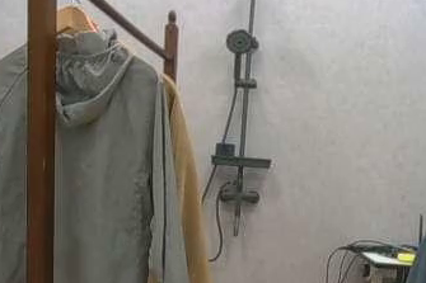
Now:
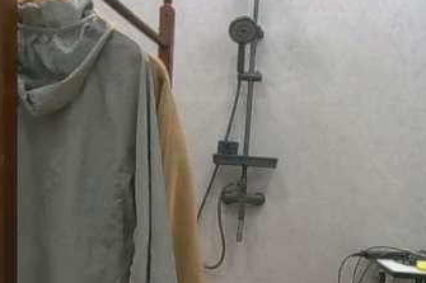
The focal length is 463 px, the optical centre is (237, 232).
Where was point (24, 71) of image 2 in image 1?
[60, 90]
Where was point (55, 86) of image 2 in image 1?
[87, 103]
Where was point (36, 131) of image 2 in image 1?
[68, 139]
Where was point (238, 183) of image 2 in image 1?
[234, 182]
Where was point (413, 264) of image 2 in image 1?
[395, 256]
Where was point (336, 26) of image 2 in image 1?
[325, 37]
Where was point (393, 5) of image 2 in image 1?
[378, 18]
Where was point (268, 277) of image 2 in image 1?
[263, 269]
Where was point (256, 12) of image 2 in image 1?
[251, 24]
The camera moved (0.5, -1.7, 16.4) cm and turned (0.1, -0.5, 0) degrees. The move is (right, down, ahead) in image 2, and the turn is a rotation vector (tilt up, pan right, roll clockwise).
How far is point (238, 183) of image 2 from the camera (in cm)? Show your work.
In image 1: (234, 182)
Lens distortion: small
Corrected for the turn = (234, 182) rotated by (-0.1, 0.5, 0) degrees = (238, 183)
Disparity in x = 238 - 238 = 0 px, too small to triangulate
Depth ≈ 205.9 cm
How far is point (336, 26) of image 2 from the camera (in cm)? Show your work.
In image 1: (325, 37)
Lens distortion: small
Corrected for the turn = (325, 37) rotated by (-0.1, 0.5, 0) degrees = (329, 38)
Disparity in y = 38 - 26 = 12 px
Pixels from centre = 38 - 232 = -194 px
Depth = (focal length * move down - pixels from centre * move ahead) / disparity = (463 * (-1.7) - (-194) * 16.4) / 12 = (-787.1 - (-3181.6)) / 12 = 2394.5 / 12 = 199.5 cm
